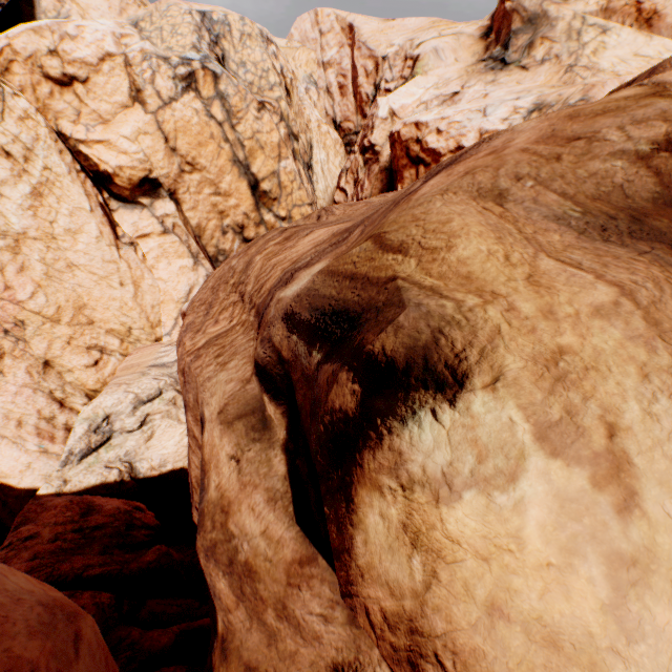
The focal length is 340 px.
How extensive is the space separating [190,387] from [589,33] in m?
37.3

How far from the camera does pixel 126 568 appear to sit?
34.8 ft

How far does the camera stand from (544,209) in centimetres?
344

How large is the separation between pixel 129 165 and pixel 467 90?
86.4 feet

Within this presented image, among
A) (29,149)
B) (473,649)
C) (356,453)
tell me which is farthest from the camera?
(29,149)

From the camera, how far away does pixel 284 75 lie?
29.5 m

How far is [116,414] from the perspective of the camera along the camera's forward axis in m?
15.7

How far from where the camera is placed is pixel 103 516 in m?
11.5

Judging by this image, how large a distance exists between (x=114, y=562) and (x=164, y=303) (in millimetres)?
15845

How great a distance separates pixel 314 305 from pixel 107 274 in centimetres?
2096

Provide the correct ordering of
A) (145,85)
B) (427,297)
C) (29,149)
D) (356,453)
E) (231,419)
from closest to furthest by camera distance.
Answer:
(356,453) < (427,297) < (231,419) < (29,149) < (145,85)

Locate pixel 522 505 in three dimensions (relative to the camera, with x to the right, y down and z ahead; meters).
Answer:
(0.81, 0.74, 1.46)

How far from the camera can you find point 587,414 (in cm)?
167

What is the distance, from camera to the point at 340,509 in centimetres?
209

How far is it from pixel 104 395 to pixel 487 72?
36.0 metres

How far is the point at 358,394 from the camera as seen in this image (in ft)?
6.88

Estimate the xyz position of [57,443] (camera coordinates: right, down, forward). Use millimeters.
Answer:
(-12601, 4865, 15188)

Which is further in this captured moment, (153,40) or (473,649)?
(153,40)

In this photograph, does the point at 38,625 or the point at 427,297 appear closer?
the point at 427,297

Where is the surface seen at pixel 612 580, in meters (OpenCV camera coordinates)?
(1.10, 0.97, 1.33)

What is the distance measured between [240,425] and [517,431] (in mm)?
4494

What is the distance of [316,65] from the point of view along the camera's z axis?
3972cm

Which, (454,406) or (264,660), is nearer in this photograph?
(454,406)
